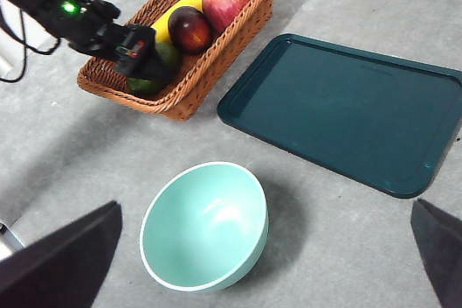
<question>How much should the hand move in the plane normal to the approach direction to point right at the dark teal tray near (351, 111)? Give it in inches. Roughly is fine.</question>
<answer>Move the gripper 4 inches right and 3 inches down.</answer>
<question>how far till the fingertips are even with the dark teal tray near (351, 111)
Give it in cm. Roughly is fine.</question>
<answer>Roughly 31 centimeters ahead of the tips.</answer>
